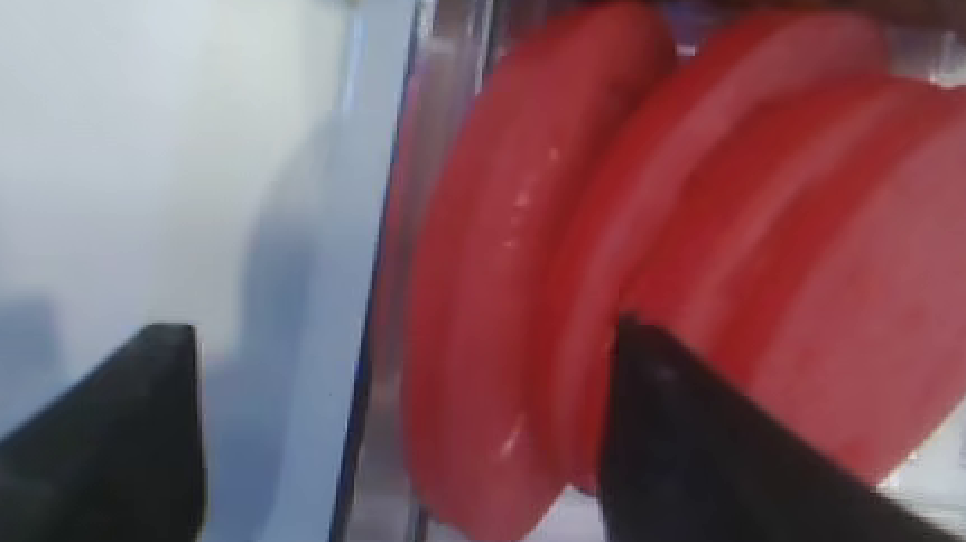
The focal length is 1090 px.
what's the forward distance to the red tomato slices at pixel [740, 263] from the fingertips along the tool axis Approximately 30mm
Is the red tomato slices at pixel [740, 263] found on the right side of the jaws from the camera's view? Yes
